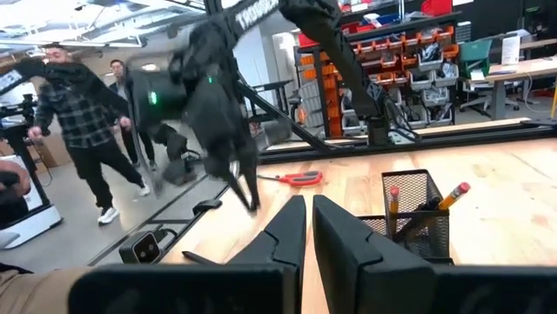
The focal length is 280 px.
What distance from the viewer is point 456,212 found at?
0.412 metres

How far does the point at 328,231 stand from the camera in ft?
0.259

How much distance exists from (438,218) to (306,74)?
2.505 m

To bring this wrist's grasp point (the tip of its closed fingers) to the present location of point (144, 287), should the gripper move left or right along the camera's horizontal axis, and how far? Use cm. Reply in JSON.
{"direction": "left", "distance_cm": 2.7}

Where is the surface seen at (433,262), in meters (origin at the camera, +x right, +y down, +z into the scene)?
(0.149, 0.101, 0.270)

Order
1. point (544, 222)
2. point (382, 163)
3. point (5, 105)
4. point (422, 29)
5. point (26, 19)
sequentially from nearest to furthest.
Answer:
point (544, 222), point (382, 163), point (422, 29), point (5, 105), point (26, 19)

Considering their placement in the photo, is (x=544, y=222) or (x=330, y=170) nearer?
(x=544, y=222)

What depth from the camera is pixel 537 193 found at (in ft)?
1.369

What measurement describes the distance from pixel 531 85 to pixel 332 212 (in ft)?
13.461

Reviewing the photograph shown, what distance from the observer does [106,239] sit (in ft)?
7.451

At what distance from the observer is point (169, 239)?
0.481 m

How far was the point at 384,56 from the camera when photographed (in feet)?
6.701

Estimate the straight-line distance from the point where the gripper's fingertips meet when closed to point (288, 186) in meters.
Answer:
0.509

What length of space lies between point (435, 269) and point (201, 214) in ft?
1.870

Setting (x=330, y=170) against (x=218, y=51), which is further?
(x=330, y=170)

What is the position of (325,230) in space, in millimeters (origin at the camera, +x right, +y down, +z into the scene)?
(13, 21, 82)

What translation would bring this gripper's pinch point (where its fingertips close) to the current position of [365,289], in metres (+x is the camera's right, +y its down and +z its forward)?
(0.006, 0.007, -0.054)

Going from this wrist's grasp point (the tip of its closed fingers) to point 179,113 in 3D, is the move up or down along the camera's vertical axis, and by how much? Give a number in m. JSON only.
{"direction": "up", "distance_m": 0.073}

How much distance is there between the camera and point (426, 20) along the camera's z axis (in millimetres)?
1922

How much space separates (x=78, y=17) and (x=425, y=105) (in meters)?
4.672

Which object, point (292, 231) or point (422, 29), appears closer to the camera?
point (292, 231)

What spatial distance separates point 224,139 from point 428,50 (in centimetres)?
205.1

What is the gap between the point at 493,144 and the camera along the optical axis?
2.020ft

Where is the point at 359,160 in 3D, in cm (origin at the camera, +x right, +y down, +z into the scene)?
(19.2, 0.7, 67.6)

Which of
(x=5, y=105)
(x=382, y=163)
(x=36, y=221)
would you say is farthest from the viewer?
(x=36, y=221)

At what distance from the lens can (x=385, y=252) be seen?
62 mm
